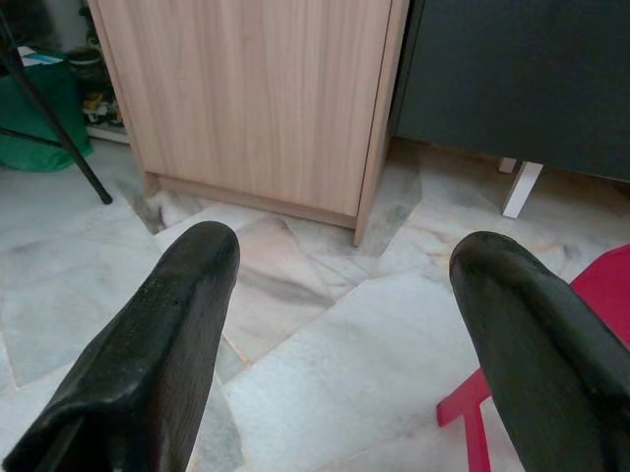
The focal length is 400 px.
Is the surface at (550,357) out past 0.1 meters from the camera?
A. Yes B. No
B
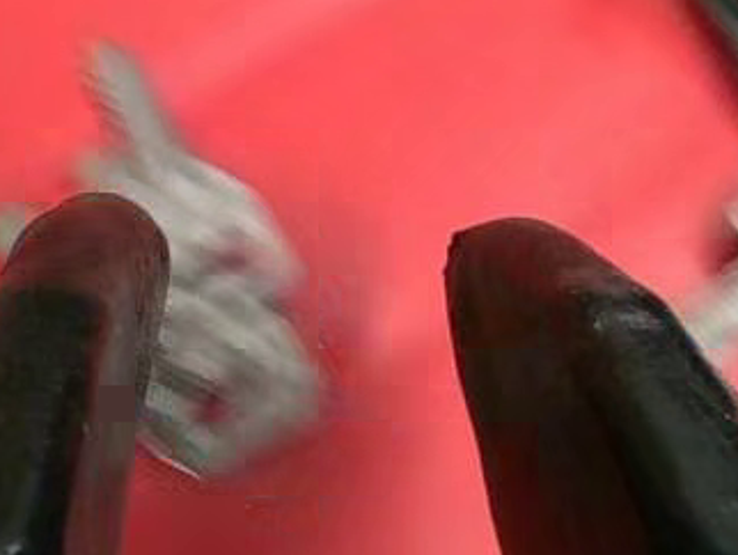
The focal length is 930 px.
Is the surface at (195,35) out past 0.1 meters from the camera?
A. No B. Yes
B
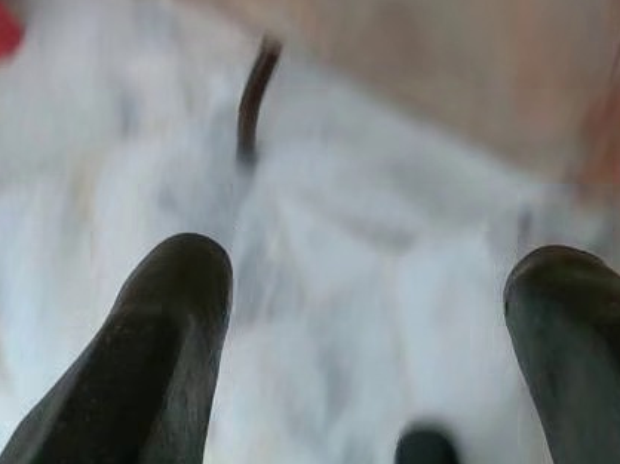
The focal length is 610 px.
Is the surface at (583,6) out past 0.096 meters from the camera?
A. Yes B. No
A
